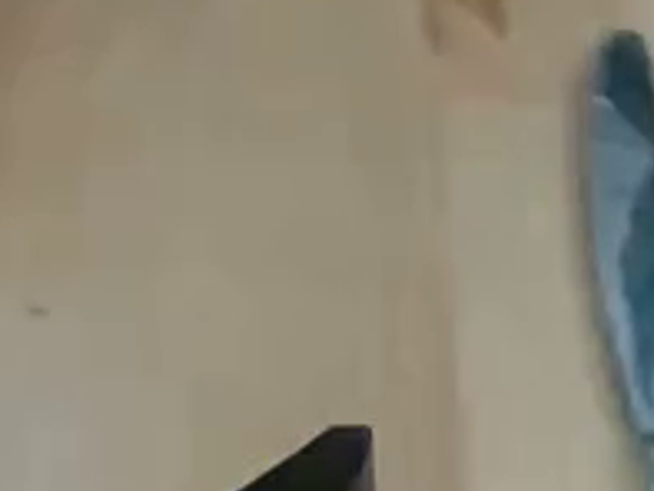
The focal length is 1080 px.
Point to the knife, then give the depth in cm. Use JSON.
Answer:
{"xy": [645, 283], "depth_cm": 20.1}

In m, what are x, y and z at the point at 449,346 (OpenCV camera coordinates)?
(0.023, 0.018, 0.193)

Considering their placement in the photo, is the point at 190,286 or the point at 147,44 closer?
the point at 190,286

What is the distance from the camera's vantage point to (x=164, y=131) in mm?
222

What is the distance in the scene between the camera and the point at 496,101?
0.231 meters

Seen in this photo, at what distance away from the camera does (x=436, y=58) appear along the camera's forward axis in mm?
239

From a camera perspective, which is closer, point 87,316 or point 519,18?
point 87,316

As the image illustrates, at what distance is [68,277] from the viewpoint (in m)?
0.200

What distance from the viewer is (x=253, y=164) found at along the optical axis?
218mm

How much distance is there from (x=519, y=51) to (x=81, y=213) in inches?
4.04

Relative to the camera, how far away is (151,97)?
22.8 centimetres

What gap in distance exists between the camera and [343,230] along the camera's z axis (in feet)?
0.684

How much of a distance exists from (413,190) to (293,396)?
5.3 cm

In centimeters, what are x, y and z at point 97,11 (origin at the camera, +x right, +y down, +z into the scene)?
(-5.0, -5.1, 24.4)

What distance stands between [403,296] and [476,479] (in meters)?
0.038

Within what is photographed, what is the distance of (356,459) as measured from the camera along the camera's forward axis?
0.096 metres

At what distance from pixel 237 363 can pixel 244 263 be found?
2.2 cm
